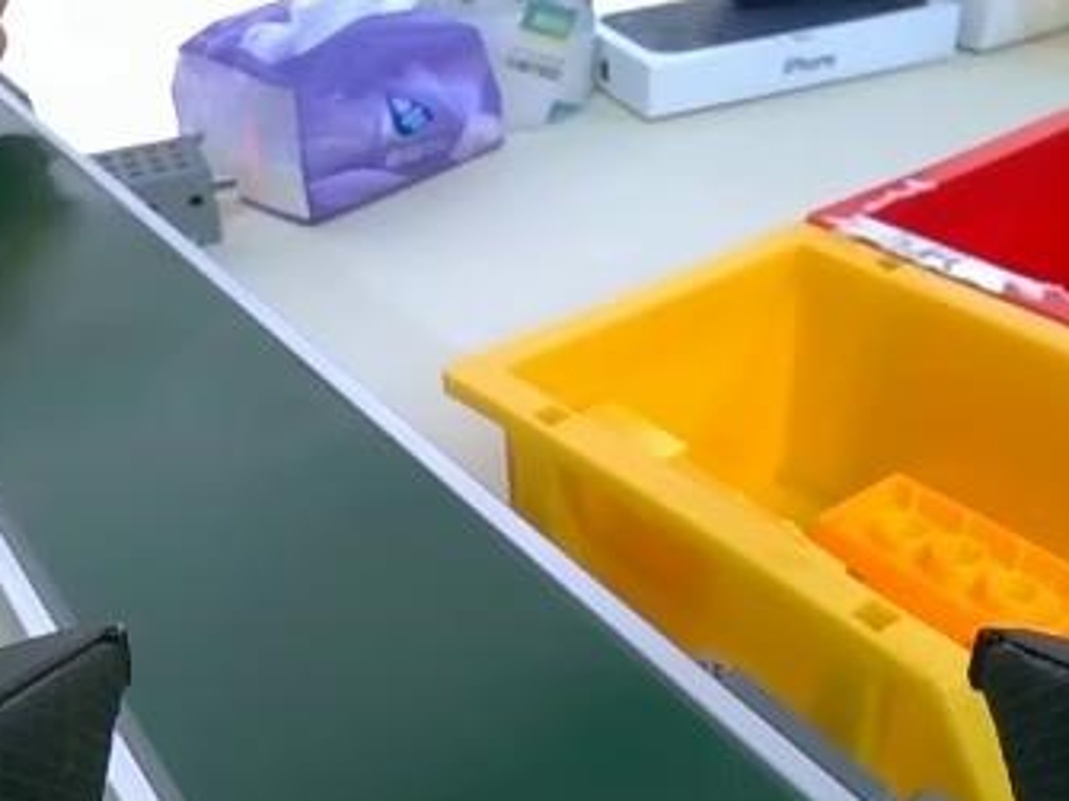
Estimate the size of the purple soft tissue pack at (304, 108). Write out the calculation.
True size ≈ 13.2 cm
Endpoints: (203, 142), (482, 49)
Size in pixels = √((482 - 203)² + (142 - 49)²) = 294 px
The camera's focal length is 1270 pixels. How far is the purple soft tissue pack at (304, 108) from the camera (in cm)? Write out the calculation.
Depth = focal length · true size / size in pixels = 1270 · 13.2 / 294 = 57.0 cm
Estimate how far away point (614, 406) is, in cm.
30.5
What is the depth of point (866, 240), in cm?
32.4
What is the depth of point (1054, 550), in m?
0.296
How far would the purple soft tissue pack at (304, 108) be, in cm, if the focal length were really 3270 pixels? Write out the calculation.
Depth = focal length · true size / size in pixels = 3270 · 13.2 / 294 = 146.8 cm
